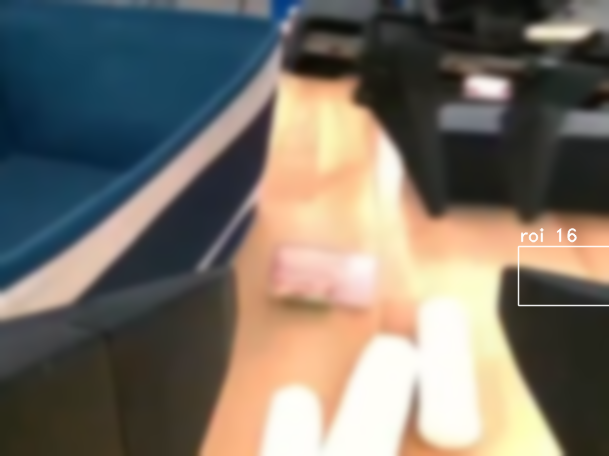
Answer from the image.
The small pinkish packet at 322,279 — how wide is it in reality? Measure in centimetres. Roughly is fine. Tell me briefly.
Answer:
Probably around 3 centimetres.
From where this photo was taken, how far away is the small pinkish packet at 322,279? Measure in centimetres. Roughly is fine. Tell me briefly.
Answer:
Close to 34 centimetres.
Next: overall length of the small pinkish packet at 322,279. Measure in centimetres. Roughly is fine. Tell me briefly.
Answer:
My estimate is 6 centimetres.
